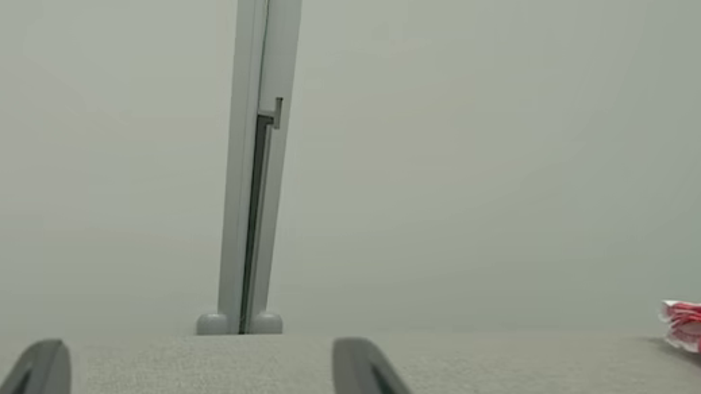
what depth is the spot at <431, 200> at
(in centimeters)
87 cm
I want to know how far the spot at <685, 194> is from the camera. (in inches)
39 in
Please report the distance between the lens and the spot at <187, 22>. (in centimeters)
72 cm
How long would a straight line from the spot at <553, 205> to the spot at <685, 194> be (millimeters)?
194 mm
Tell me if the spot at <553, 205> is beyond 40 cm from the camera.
yep
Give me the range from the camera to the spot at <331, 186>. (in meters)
0.83 m
